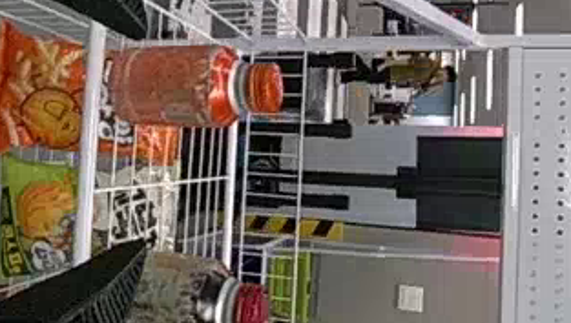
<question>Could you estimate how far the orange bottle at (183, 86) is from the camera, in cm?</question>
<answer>28.9 cm</answer>
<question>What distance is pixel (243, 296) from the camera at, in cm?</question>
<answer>29.7 cm</answer>
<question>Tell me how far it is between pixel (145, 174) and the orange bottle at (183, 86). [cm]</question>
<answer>30.2 cm</answer>
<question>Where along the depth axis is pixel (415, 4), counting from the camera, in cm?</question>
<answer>35.1 cm</answer>
